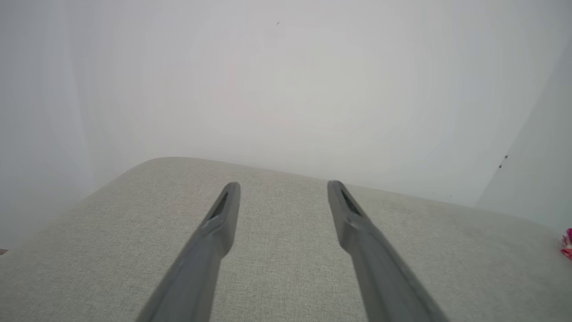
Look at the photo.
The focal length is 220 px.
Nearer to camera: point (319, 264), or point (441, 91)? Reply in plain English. Closer: point (319, 264)
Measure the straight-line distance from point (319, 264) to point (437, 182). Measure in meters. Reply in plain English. That's roughly 0.64 metres.
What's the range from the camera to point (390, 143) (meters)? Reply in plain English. Depth: 0.67 metres.
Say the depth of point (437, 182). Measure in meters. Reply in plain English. About 0.72 metres from the camera.
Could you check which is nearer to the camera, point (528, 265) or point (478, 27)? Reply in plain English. Point (528, 265) sits closer.
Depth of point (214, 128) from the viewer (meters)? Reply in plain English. Roughly 0.67 metres.
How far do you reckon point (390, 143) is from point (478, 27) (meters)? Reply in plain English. I'd say 0.37 metres.
